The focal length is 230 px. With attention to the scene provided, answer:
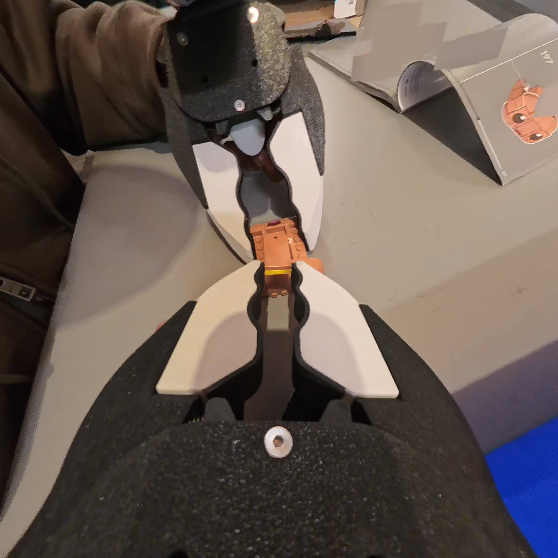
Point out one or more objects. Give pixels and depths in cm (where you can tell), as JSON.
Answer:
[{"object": "assembly", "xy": [258, 240]}, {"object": "open instruction booklet", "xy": [483, 99], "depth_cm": 20.1}]

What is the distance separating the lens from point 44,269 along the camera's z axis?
0.211 meters

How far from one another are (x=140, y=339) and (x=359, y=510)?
0.188 metres

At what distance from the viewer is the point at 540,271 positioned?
0.553ft

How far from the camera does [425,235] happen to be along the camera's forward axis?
192 mm

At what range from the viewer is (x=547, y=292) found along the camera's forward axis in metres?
0.162

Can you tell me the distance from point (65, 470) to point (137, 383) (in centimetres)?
2.0

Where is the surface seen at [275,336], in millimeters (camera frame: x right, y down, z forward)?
(-3, 42, 172)

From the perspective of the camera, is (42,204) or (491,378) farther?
(42,204)

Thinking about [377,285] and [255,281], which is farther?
[377,285]

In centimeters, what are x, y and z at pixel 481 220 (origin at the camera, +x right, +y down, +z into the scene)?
(16.6, -4.8, 19.2)

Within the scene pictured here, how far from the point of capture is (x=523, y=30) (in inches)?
8.43

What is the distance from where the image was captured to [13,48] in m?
0.220

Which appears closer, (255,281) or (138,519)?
(138,519)

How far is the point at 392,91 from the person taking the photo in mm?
263

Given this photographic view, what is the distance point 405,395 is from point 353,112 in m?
0.313

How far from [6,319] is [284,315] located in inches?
7.95

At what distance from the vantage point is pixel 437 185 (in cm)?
21.3
